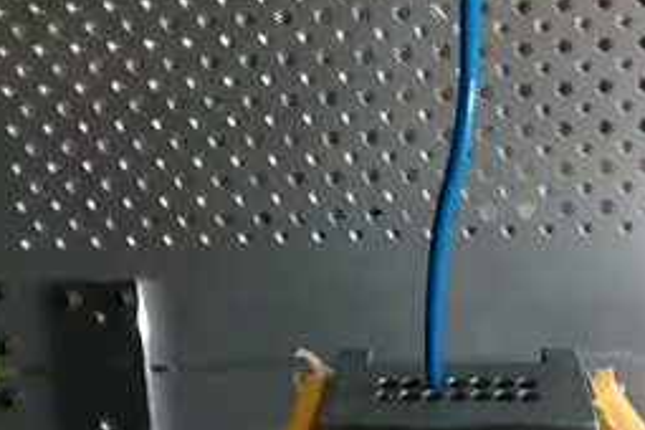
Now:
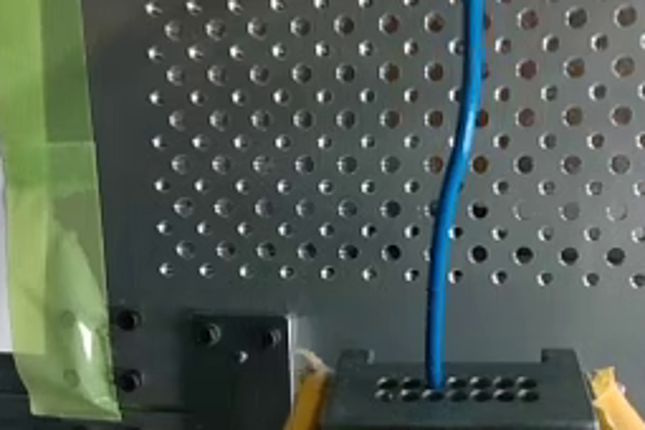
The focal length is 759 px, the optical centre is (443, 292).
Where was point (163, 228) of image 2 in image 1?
[22, 207]
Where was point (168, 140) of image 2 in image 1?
[22, 127]
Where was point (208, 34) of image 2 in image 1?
[54, 33]
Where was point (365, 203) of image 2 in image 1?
[202, 176]
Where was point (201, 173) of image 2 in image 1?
[54, 156]
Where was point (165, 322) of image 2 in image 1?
[30, 291]
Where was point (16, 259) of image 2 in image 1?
out of view
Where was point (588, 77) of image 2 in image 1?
[383, 61]
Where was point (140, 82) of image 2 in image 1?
out of view
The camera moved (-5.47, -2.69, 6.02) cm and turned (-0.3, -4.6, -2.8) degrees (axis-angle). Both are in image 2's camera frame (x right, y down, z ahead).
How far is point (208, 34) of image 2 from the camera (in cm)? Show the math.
Same point in image 1: (54, 33)
Lens distortion: small
Corrected for the turn = (54, 33) rotated by (0.3, 4.6, 2.8) degrees = (140, 21)
Parallax in x = 140 - 208 = -68 px
Pixels from centre = 140 - 443 = -303 px
Depth = (focal length * move right - pixels from centre * move ahead) / parallax = (759 * (-5.47) - (-303) * 6.02) / (-68) = (-4151.73 - (-1824.06)) / (-68) = -2327.67 / (-68) = 34.2 cm
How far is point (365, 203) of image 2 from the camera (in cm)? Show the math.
Same point in image 1: (202, 176)
Lens distortion: small
Corrected for the turn = (202, 176) rotated by (0.3, 4.6, 2.8) degrees = (273, 165)
Parallax in x = 273 - 365 = -92 px
Pixels from centre = 273 - 443 = -170 px
Depth = (focal length * move right - pixels from centre * move ahead) / parallax = (759 * (-5.47) - (-170) * 6.02) / (-92) = (-4151.73 - (-1023.4)) / (-92) = -3128.33 / (-92) = 34.0 cm
